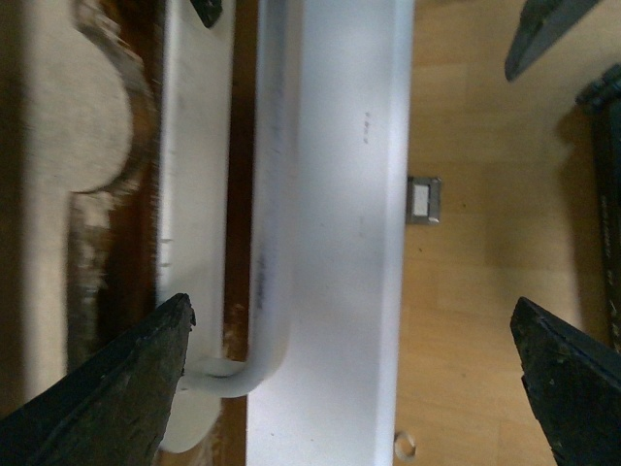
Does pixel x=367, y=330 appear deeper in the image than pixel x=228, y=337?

Yes

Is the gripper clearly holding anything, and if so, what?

nothing that can be clearly seen

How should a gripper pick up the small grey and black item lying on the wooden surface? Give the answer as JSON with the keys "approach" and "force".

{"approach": "from above, closing on two opposite sides", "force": "gentle"}

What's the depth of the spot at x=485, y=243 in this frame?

0.941 m

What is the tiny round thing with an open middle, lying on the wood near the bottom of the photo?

a small ring-shaped object

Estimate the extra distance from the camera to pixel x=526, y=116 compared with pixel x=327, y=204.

0.616 m

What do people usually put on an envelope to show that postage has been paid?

a stamp

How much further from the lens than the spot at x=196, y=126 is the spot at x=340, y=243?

0.159 m

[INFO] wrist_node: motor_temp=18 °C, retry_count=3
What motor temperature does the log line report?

The log line reports a motor temperature of 18 °C.

